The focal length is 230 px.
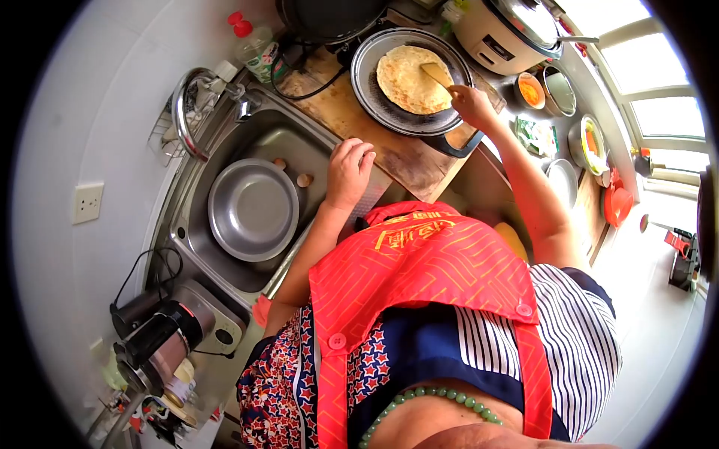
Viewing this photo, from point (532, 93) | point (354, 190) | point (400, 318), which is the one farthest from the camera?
point (532, 93)

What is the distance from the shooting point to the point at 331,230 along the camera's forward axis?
15.56 inches

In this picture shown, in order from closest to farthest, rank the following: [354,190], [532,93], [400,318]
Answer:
1. [400,318]
2. [354,190]
3. [532,93]

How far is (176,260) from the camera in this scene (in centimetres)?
58.0

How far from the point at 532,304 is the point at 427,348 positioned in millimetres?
109

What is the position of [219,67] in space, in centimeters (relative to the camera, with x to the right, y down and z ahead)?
(-27.8, -29.8, 29.6)

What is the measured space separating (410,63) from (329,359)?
1.945ft

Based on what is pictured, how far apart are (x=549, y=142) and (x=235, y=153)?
41.03 inches

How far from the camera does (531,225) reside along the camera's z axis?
314 mm

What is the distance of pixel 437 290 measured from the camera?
0.155 metres

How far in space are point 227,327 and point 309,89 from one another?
70.3 cm

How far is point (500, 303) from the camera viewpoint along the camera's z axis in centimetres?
15.5

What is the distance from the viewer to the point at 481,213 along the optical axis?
1.562 metres

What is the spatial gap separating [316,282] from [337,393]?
0.133m

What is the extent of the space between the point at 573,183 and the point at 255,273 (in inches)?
48.28

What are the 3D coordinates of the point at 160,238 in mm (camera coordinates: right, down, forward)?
(-685, 49, 539)

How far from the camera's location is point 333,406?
13.6 centimetres

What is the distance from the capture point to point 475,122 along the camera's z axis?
1.152ft

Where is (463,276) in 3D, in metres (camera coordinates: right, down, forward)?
(0.079, 0.043, 0.170)

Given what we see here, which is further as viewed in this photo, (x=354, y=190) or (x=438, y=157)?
(x=438, y=157)

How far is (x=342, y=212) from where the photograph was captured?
1.298 feet

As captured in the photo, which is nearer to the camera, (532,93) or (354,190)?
(354,190)
